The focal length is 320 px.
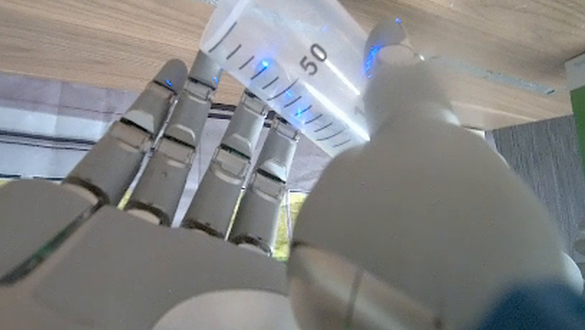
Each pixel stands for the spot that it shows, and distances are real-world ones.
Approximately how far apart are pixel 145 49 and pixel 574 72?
0.515 metres

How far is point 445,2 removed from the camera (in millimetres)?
301

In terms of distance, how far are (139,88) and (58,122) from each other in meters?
0.116

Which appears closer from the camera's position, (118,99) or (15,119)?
(15,119)

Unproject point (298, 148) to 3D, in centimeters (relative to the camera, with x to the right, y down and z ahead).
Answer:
(0.8, -3.0, 61.7)

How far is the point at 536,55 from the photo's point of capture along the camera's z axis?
1.412ft

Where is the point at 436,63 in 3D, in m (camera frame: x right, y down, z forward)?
(0.178, -0.119, 0.434)

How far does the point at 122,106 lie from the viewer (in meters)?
0.441

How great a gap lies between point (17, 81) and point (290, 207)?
1.451 feet

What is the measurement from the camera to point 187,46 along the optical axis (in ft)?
1.095

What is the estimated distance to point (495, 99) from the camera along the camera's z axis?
1.978ft

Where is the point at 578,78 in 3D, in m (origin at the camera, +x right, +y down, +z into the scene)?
(0.339, -0.098, 0.440)

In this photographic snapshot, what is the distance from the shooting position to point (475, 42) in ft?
1.253

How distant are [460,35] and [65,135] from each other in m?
0.491

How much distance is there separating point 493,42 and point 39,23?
473 millimetres

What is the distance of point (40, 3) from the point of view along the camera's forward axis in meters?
0.241

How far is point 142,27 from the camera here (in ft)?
0.960

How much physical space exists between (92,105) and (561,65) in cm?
63.2

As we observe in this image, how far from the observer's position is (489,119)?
0.754 metres
